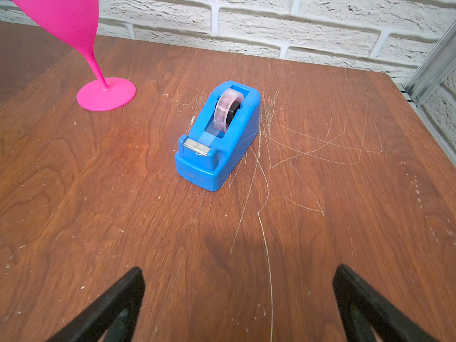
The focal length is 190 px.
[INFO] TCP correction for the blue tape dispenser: 2 cm to the left; 3 cm up.
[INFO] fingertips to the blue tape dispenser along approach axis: 13 cm.
